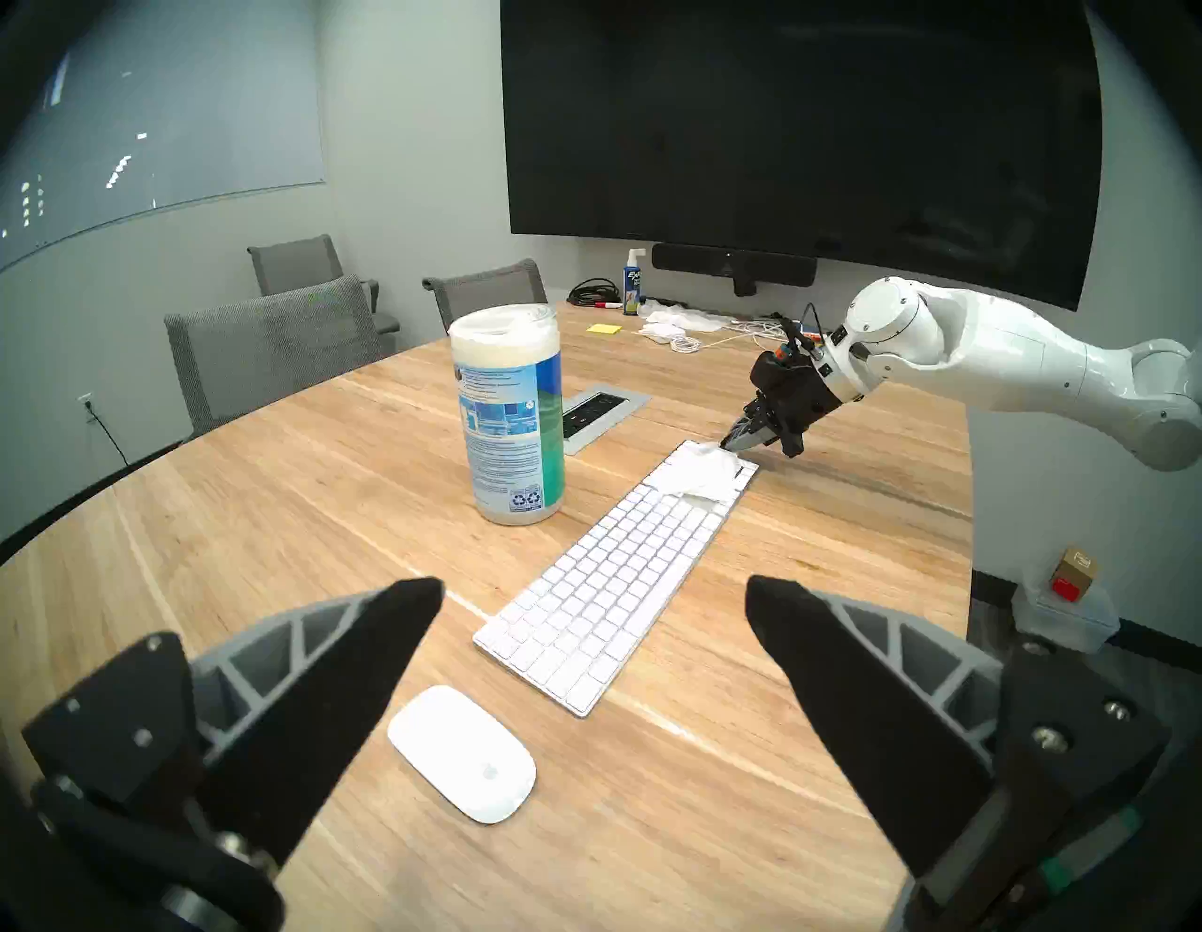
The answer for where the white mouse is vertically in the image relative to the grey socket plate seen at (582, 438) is down.
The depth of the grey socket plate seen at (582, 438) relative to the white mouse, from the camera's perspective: farther.
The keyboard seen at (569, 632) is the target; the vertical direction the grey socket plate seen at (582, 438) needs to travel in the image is down.
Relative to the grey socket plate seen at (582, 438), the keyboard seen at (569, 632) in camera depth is closer.
